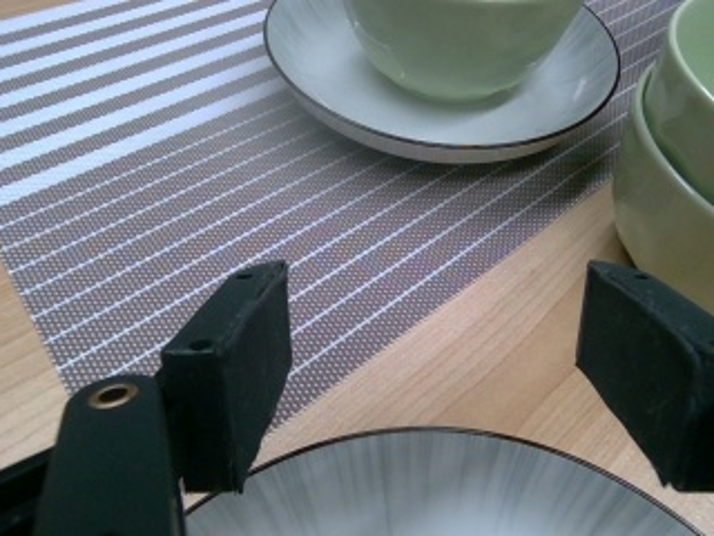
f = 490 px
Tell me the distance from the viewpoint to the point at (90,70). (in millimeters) 272mm
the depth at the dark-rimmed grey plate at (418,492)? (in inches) 4.9in
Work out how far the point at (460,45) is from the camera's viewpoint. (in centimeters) 19.8cm
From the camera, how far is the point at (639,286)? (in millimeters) 83mm
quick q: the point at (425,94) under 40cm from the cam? yes
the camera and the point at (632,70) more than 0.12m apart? yes
